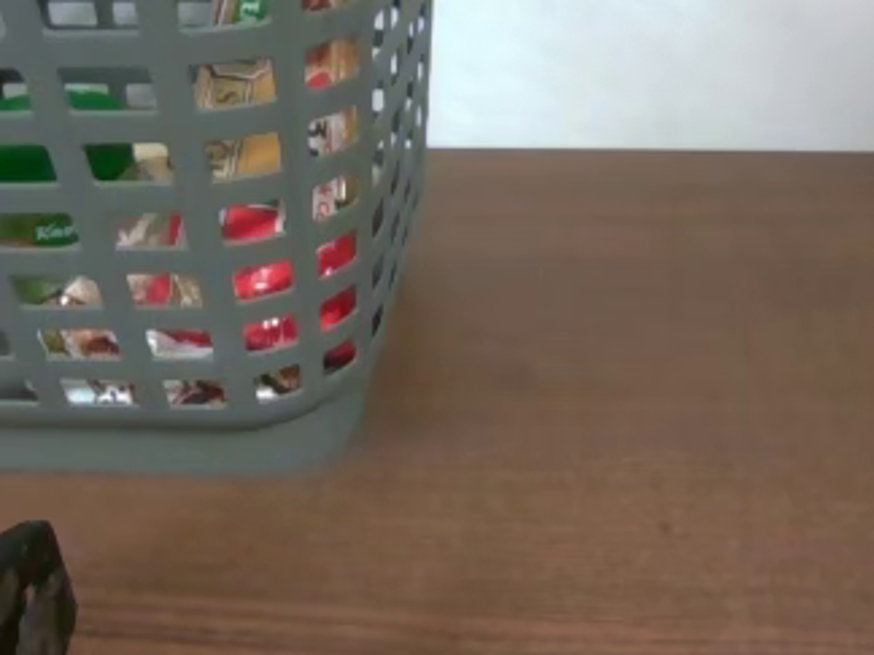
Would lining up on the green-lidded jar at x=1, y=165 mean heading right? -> Nope.
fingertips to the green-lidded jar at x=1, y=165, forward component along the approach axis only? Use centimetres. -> 17.7 cm.
